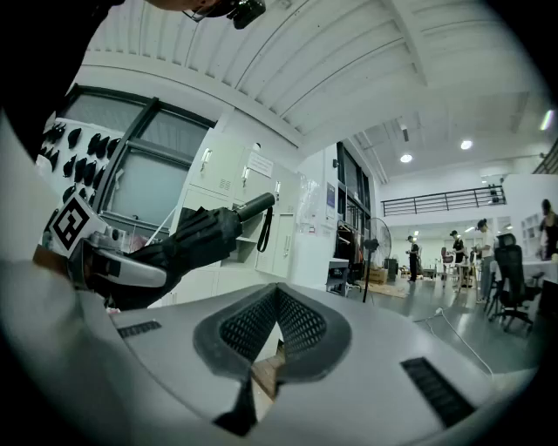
How far does the surface at x=386, y=270 lie from the point of view of this shot?
Answer:
3.39 m.
I'm wondering how far the umbrella at x=196, y=239 is from the surface at x=240, y=279.
Answer:
0.77 m.
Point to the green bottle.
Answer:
I'd need a view that shows the green bottle, and this one doesn't.
